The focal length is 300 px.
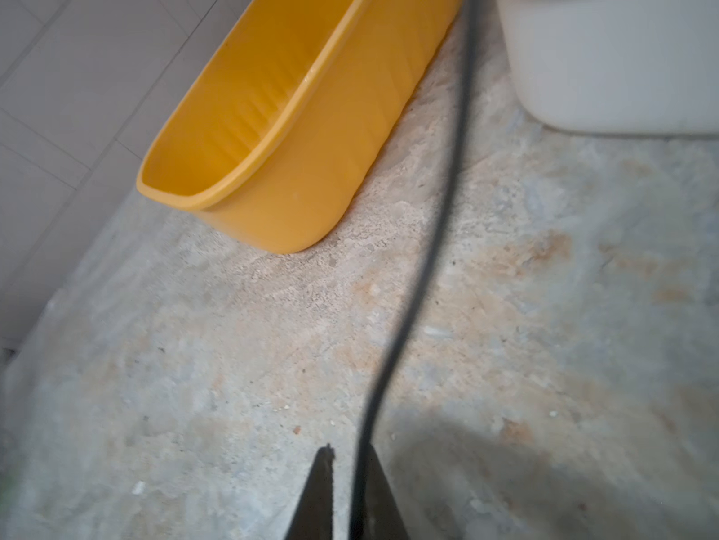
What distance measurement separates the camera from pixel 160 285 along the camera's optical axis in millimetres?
264

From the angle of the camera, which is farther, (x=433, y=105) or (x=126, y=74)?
(x=126, y=74)

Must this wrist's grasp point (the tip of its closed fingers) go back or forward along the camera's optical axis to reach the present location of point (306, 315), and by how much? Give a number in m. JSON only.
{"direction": "forward", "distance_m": 0.069}

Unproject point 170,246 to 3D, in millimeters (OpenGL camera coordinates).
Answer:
(-185, 21, -288)

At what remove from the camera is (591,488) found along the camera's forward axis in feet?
0.266

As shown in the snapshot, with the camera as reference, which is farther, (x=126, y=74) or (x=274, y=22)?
(x=126, y=74)

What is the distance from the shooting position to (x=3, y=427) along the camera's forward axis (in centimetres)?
30.7

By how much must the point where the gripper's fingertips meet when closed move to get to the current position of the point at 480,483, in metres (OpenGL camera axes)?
(0.043, -0.006, -0.001)

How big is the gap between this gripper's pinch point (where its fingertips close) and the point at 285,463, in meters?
0.050

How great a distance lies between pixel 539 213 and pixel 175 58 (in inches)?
25.40

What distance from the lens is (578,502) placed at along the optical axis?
81mm

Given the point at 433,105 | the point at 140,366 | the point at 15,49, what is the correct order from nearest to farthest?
1. the point at 433,105
2. the point at 140,366
3. the point at 15,49

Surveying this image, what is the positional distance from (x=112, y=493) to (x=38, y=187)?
0.480 meters

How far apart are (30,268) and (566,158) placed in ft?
2.181

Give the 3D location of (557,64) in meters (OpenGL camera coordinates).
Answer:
(0.063, 0.061, -0.105)

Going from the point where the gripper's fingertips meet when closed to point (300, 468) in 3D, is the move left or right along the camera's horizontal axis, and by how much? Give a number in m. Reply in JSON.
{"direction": "left", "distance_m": 0.020}

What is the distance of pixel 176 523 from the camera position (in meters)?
0.139

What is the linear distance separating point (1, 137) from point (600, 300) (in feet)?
2.182

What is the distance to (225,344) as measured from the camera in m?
0.182

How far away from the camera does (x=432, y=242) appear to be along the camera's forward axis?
5.61 inches

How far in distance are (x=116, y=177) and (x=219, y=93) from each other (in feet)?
1.279

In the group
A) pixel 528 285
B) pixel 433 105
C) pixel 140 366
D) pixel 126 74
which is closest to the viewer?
pixel 528 285

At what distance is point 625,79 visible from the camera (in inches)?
3.86

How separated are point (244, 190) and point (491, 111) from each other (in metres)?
0.128

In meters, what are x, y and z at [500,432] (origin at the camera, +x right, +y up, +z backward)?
(0.045, -0.049, -0.096)

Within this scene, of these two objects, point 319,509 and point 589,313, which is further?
point 589,313

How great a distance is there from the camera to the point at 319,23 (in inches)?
11.29
